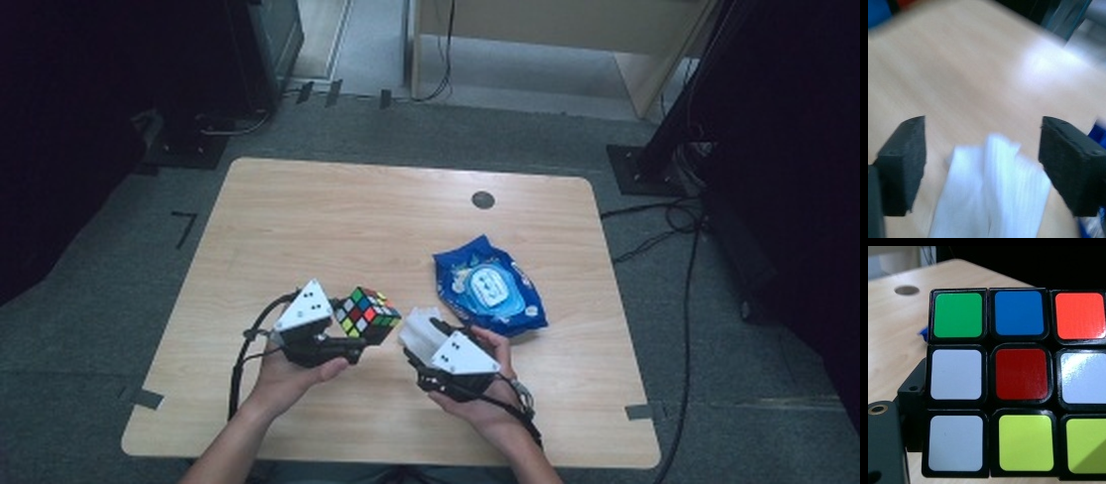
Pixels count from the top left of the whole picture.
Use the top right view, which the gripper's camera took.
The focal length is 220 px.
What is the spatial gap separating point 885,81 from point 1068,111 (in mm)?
228

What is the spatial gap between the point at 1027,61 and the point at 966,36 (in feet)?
0.370

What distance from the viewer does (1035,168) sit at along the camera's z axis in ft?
0.662

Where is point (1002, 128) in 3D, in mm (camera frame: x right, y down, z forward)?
(15, 10, 228)

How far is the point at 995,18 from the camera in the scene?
489mm

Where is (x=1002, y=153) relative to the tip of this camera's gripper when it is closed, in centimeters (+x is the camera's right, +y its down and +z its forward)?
(1.6, 2.5, 8.8)

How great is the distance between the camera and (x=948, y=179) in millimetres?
166

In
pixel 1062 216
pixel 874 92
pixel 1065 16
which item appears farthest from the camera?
pixel 1065 16

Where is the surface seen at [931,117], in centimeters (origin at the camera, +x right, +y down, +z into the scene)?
(-5.5, -0.1, 20.7)

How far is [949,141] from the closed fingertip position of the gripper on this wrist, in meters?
0.087

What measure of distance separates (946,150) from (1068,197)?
121mm

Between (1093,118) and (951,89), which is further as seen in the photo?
(1093,118)

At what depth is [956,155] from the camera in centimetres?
18.4

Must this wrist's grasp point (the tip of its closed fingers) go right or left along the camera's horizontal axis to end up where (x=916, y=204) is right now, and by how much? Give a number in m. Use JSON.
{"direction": "left", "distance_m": 0.046}

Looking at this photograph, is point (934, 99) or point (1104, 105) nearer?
point (934, 99)

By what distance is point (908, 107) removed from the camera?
0.677ft

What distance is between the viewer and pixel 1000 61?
0.338 metres

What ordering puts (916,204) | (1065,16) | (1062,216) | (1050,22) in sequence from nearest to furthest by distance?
1. (916,204)
2. (1062,216)
3. (1050,22)
4. (1065,16)

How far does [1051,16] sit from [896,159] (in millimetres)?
1524

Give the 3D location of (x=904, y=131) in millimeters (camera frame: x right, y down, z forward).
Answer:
(-32, 5, 80)

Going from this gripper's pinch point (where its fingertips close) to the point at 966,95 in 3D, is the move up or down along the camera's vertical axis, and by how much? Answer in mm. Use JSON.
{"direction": "up", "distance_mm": 34}

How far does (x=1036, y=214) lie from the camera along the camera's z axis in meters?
0.168

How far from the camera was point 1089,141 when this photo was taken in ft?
0.267

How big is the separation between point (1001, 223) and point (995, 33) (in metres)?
0.359

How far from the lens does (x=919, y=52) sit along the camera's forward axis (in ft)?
0.945

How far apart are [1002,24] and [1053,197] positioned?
0.396 meters

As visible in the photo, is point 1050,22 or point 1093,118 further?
point 1050,22
